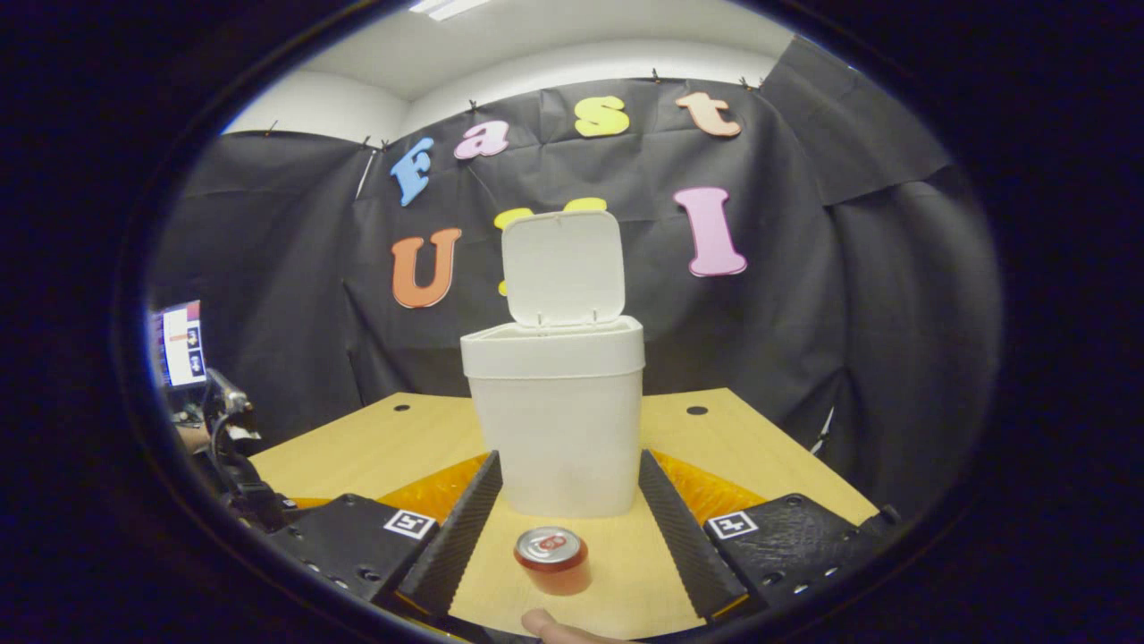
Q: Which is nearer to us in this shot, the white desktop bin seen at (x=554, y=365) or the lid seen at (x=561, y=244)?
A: the white desktop bin
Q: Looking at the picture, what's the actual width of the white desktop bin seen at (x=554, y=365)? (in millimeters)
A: around 184 mm
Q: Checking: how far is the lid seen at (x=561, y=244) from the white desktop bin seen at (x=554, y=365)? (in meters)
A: around 0.255 m
